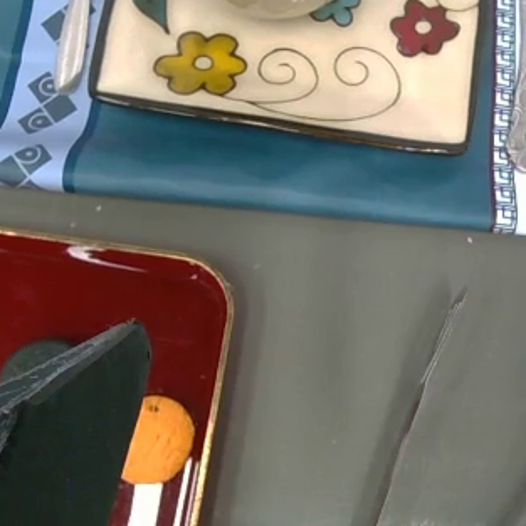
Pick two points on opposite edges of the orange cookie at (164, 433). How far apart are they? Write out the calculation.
Actual size ≈ 4.0 cm
Endpoints: (150, 483), (174, 401)
Apparent size = √((174 - 150)² + (483 - 401)²) = 85 px
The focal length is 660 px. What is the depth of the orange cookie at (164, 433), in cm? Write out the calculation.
Depth = focal length · actual size / apparent size = 660 · 4.0 / 85 = 31.1 cm
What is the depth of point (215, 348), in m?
0.34
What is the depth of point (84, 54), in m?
0.38
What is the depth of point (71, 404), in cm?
10.8
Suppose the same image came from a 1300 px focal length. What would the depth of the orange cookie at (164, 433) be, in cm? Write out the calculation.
Depth = focal length · actual size / apparent size = 1300 · 4.0 / 85 = 61.2 cm
